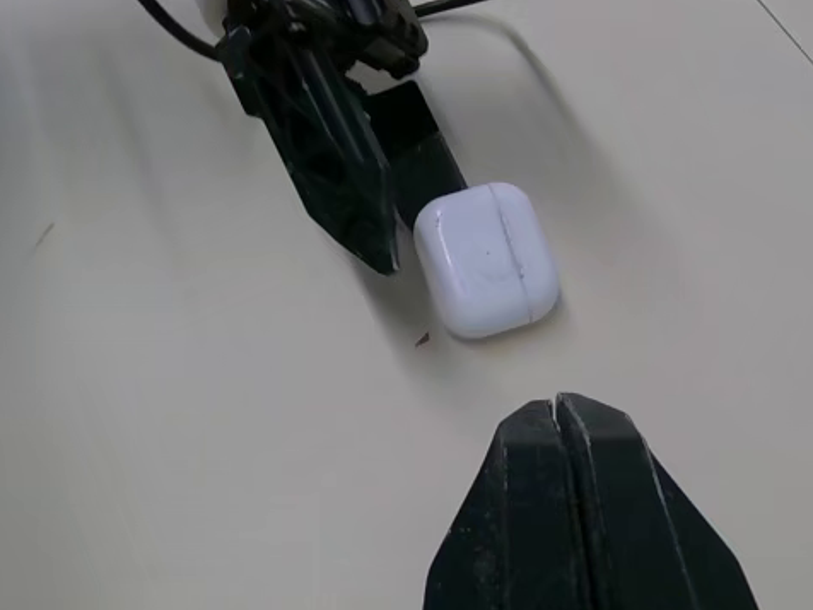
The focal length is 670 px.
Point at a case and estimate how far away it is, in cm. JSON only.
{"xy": [485, 257], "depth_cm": 23.2}
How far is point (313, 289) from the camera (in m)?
0.24
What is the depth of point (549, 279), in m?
0.23
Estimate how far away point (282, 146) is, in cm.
19.5
